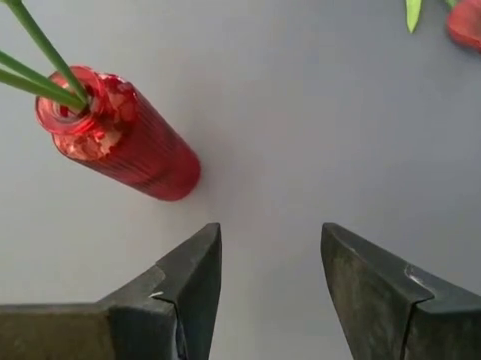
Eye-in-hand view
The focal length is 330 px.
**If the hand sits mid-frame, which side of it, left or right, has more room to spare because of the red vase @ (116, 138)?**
right

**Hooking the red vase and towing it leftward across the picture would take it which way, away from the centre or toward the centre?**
away from the centre

